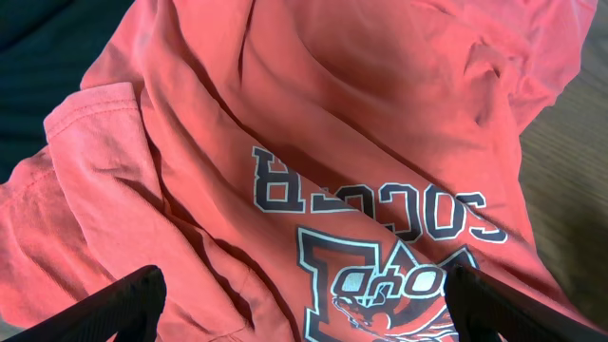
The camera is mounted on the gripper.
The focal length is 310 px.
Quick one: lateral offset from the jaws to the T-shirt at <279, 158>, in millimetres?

Close to 19 millimetres to the left.

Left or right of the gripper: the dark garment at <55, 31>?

Left, that's it.

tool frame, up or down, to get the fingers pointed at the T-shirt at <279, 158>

Go down.

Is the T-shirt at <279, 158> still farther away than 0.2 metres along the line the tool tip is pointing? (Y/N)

N

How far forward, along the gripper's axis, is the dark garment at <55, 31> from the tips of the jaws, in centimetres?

18.9 centimetres from the fingertips.

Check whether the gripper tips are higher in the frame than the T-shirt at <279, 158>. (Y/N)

N.

